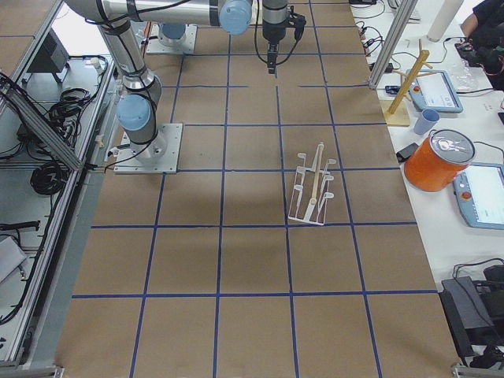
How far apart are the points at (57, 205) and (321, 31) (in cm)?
191.8
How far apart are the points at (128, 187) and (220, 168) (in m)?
0.37
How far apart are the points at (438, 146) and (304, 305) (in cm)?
75.7
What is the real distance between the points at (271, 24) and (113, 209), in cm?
84.9
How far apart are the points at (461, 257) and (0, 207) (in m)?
2.48
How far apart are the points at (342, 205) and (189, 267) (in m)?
0.60
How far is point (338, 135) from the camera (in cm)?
125.8
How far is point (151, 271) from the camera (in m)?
0.98
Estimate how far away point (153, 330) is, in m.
0.90
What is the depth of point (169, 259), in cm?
100.5
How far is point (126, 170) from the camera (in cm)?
117.6
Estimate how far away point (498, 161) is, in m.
1.28
